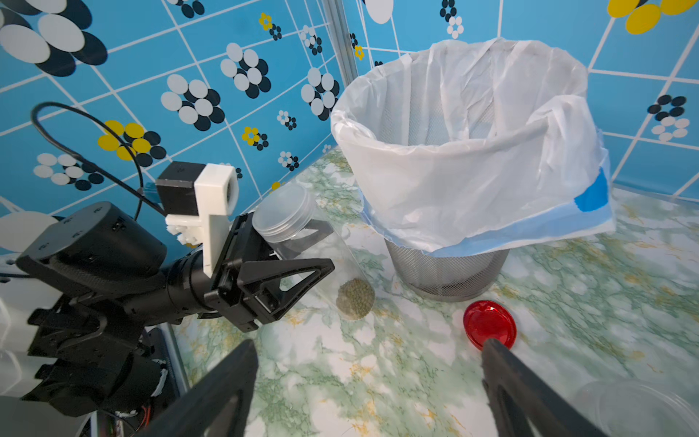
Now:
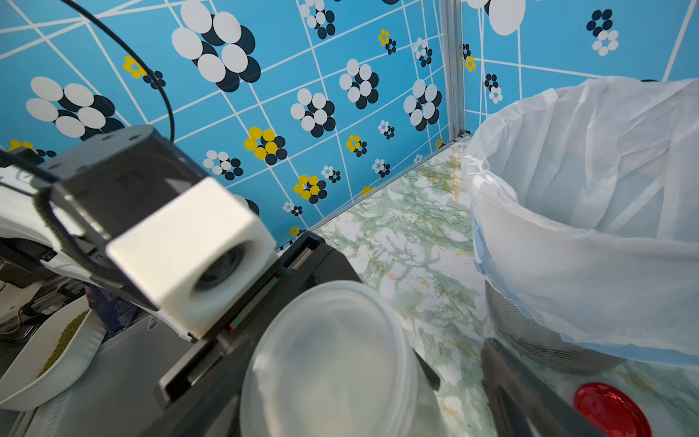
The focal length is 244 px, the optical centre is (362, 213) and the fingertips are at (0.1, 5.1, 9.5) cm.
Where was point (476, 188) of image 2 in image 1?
[337, 133]
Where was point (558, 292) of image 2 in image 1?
[419, 217]
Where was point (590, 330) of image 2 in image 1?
[445, 241]
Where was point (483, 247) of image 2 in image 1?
[363, 198]
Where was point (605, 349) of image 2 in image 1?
[453, 250]
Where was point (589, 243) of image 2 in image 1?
[419, 155]
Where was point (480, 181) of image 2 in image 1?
[340, 126]
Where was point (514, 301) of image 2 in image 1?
[396, 241]
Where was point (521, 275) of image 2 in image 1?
[388, 209]
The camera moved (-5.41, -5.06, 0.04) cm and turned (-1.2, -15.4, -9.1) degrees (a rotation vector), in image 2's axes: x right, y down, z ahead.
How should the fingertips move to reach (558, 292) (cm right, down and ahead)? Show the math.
Same point in image 1: (419, 217)
Lens distortion: small
Without the rotation = (419, 217) rotated by (1.2, 15.4, 9.1) degrees = (493, 228)
Shift in x = 493 - 558 = -65 px
Pixels from centre = 493 - 362 = 131 px
Depth = (focal length × move right - pixels from centre × move ahead) / shift = (244 × (-5.41) - 131 × 0.04) / (-65) = (-1320.04 - 5.24) / (-65) = -1325.28 / (-65) = 20.4 cm
Right of the camera ≈ 16.3 cm
Down from the camera ≈ 6.2 cm
From the fingertips = (right, down, depth) - fingertips = (16.3, 6.2, 20.4) - (0.1, 5.1, 9.5) = (16.2, 1.1, 10.9) cm
If I closed now, would that point be between the fingertips? no
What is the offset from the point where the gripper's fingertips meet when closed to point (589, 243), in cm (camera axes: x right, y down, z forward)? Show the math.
Same point in image 1: (419, 155)
Lens distortion: small
Without the rotation = (419, 155) rotated by (1.2, 15.4, 9.1) degrees = (505, 159)
Shift in x = 505 - 589 = -84 px
Pixels from centre = 505 - 362 = 143 px
Depth = (focal length × move right - pixels from centre × move ahead) / shift = (244 × (-5.41) - 143 × 0.04) / (-84) = (-1320.04 - 5.72) / (-84) = -1325.76 / (-84) = 15.8 cm
Right of the camera = (x - centre x) × depth / focal length = (589 - 362) × 15.8 / 244 = 14.7 cm
Down from the camera = (y - centre y) × depth / focal length = (243 - 213) × 15.8 / 244 = 1.9 cm
From the fingertips = (right, down, depth) - fingertips = (14.7, 1.9, 15.8) - (0.1, 5.1, 9.5) = (14.6, -3.2, 6.3) cm
If I closed now, would that point be between the fingertips? no
